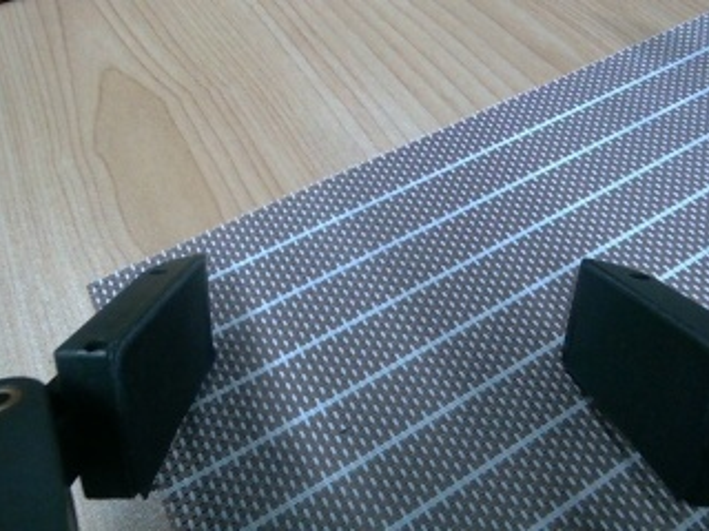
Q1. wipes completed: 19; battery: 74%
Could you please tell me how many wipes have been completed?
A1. 19 wipes have been completed.

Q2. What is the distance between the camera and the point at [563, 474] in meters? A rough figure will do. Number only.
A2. 0.09

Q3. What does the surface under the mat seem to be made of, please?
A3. It seems to be made of wood, or something with a wood-grain finish.

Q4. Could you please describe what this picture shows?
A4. A dark woven mat with light blue stripes lies on a light wood-grain surface, with the two black jaws of a gripper at the left and right edges.

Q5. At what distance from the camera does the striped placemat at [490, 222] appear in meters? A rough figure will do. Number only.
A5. 0.12

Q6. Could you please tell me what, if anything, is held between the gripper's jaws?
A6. Nothing; the jaws are open.

